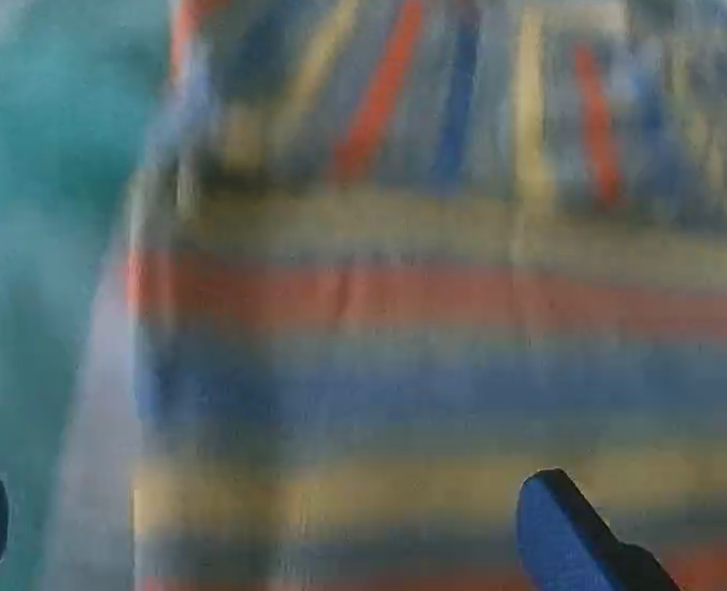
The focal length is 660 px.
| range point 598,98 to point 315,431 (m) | 0.185 |
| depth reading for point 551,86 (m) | 0.250 |
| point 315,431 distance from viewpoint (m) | 0.151 |
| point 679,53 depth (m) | 0.297 |
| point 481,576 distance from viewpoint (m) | 0.137 |
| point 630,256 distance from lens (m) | 0.204 |
